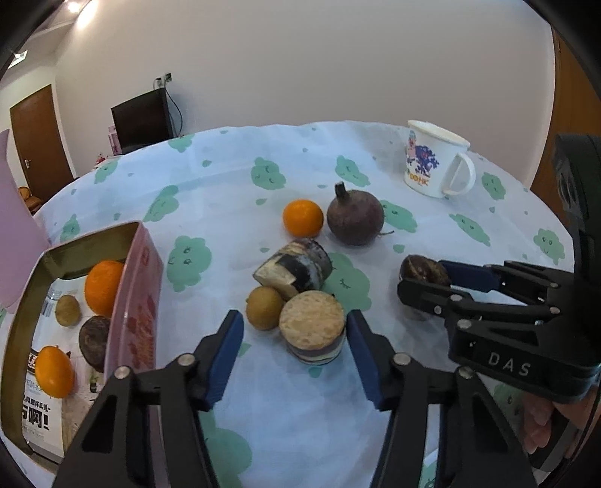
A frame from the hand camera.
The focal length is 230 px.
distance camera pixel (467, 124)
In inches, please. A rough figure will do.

31 inches

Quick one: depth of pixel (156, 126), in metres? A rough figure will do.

1.26 metres

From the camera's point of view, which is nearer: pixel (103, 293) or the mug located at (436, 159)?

pixel (103, 293)

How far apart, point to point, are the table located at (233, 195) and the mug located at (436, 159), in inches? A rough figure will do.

11 inches

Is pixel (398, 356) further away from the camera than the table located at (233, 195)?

no

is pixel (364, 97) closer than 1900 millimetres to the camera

yes

